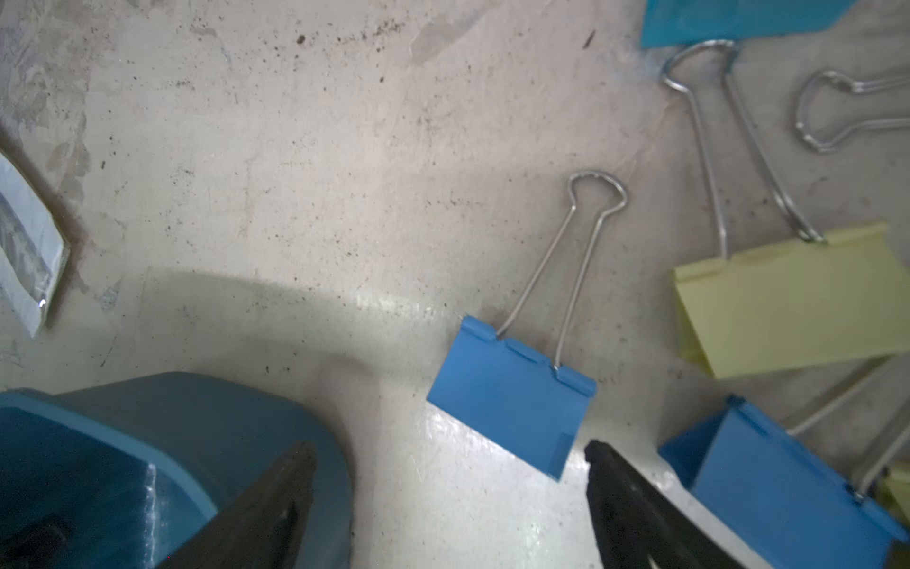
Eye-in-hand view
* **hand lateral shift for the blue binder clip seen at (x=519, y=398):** Right by 2.4 centimeters.
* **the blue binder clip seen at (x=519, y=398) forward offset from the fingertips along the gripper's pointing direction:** 2.1 centimeters.
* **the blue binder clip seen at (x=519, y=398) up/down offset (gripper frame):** Up by 0.4 centimeters.
